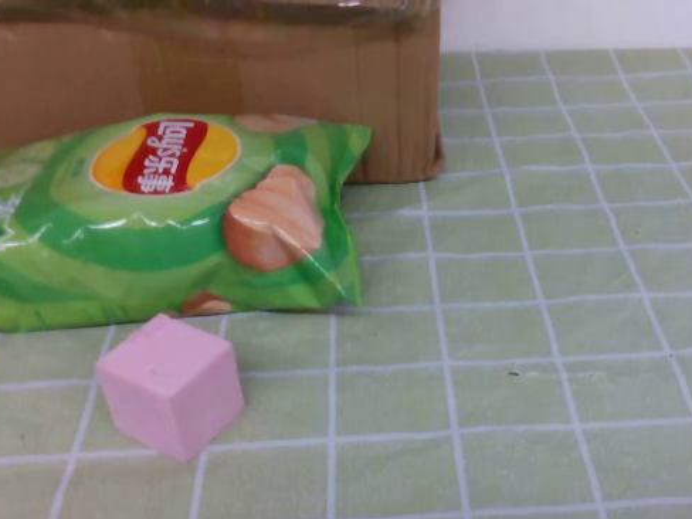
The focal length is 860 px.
- Can you estimate how wide the pink cube actually is? Give it in cm. Format: JSON
- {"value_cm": 5.5}
- What distance is the pink cube from the camera at? Give it in cm. Format: JSON
- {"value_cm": 31.2}
